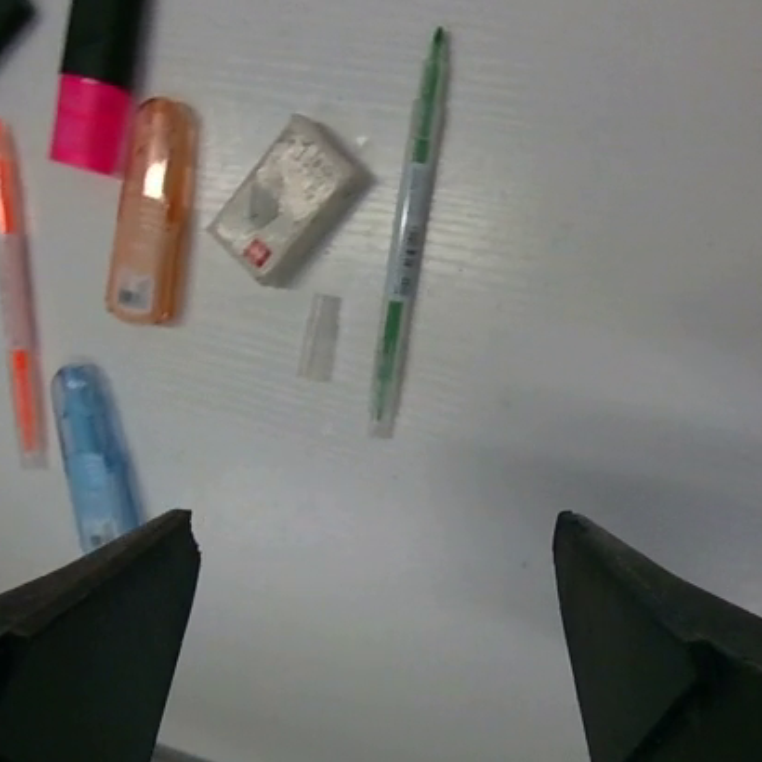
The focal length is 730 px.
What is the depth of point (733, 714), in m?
0.068
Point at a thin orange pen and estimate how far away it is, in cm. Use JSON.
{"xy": [6, 181], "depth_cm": 29.7}
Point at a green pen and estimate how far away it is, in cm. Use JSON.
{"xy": [415, 192], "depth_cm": 26.0}
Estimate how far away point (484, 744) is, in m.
0.299
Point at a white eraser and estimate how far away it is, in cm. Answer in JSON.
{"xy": [296, 196], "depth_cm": 25.6}
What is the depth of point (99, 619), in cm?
10.2
